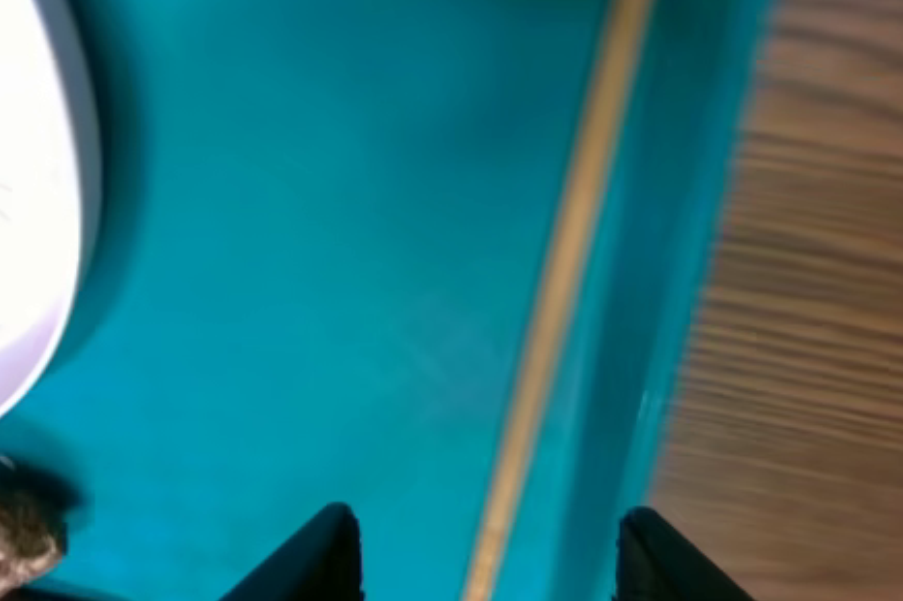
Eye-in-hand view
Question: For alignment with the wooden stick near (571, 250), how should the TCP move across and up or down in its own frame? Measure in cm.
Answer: 1.8 centimeters right, 2.0 centimeters up

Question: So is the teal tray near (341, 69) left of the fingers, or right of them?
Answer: left

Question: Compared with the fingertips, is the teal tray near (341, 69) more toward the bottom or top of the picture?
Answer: top

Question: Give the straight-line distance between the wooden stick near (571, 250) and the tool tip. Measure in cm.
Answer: 6.9 centimeters

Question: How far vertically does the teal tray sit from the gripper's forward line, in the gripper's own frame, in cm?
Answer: 5.7 centimeters up

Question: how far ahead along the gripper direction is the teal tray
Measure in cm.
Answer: 6.7 centimeters

